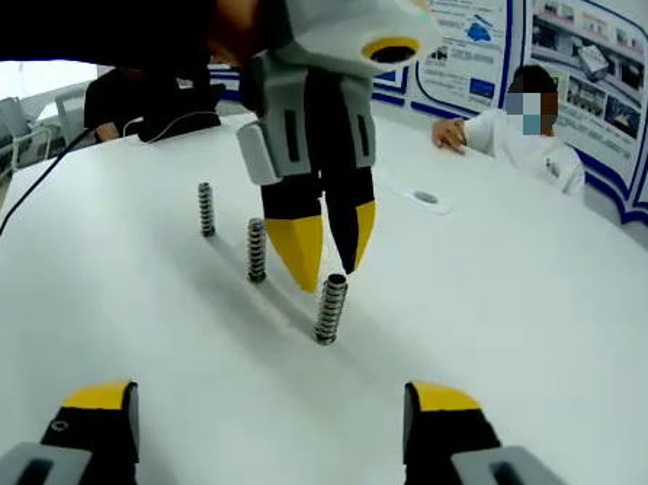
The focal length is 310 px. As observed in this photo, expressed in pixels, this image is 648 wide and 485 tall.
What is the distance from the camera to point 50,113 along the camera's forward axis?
146.9cm

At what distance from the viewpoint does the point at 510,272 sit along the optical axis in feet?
1.06

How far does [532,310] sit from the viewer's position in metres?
0.27

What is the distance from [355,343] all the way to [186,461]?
0.14 m

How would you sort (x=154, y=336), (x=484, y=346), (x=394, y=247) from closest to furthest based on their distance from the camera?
(x=154, y=336) → (x=484, y=346) → (x=394, y=247)

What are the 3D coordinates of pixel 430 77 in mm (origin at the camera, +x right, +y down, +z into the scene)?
(796, -1142, 1855)

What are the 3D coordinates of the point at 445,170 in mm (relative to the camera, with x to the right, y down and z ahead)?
(268, -153, 621)

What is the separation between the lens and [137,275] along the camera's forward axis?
243 mm

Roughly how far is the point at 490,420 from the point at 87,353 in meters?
0.29

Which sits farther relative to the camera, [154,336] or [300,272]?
[154,336]

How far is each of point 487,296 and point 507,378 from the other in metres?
0.10

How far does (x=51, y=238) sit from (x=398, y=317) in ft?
1.29

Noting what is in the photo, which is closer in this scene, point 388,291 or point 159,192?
point 388,291

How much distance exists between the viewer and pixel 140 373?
164 millimetres

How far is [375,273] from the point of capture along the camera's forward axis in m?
0.29

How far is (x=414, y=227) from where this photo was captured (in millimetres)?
382

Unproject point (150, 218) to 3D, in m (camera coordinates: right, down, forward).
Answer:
(-0.207, -0.029, 0.326)

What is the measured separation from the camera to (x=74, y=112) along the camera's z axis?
96.2cm

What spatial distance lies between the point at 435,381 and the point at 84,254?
1.140 ft

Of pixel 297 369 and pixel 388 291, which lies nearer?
pixel 297 369

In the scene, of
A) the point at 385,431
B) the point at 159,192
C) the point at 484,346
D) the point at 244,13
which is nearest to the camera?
the point at 244,13

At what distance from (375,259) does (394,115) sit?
219.5 cm

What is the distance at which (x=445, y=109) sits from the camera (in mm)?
1894
